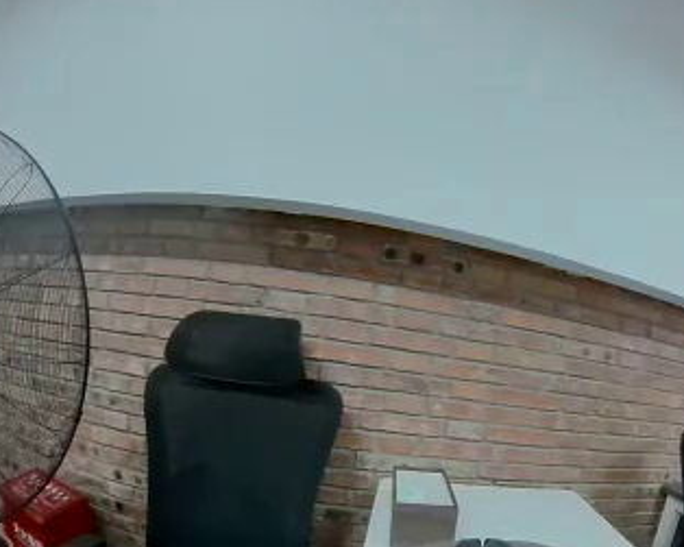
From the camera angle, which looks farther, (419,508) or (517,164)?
(517,164)

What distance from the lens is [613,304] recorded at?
0.815 m

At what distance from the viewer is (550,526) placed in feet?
1.629

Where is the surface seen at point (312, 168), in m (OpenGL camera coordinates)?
(-0.081, 0.265, -0.910)

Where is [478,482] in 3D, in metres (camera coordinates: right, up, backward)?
(0.363, -0.606, -0.773)

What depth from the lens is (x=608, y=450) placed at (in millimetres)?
706

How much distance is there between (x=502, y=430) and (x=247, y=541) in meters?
0.760

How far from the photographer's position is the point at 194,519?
71.2 cm

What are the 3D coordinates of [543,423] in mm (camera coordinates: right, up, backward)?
(578, -433, -775)

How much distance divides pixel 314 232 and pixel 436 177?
0.370m

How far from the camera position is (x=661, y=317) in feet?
2.535

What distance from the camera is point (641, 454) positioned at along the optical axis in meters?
0.672

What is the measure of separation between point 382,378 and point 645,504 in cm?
108.2

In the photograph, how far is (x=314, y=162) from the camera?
0.913 m

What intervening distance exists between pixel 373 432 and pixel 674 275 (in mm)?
1062

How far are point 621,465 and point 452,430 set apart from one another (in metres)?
0.638

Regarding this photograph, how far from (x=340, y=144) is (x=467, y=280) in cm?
49.7

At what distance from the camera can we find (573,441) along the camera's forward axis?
2.429 ft

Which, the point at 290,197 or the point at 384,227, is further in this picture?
the point at 384,227

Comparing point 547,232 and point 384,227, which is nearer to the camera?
point 547,232

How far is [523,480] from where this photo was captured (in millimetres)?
745
